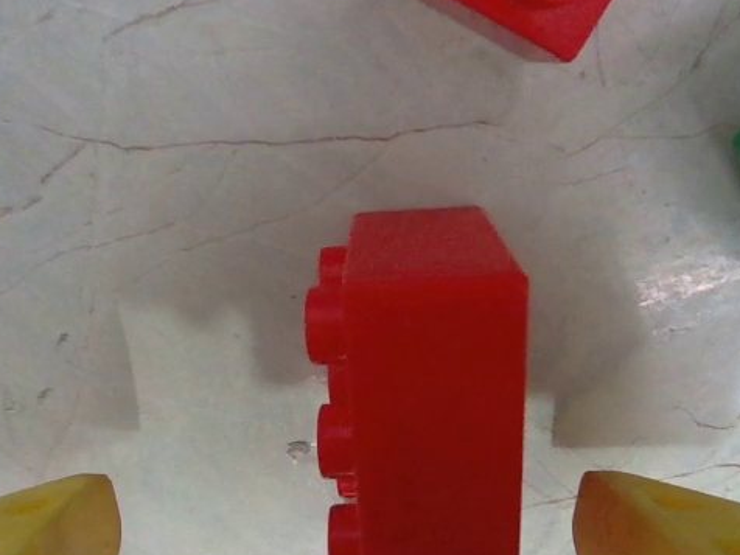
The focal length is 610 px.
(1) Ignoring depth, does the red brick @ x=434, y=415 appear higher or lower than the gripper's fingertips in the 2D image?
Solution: In the 2D image, the red brick @ x=434, y=415 appears higher than the gripper's fingertips.
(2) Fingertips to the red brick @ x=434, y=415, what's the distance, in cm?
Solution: The gap is 3.6 cm.
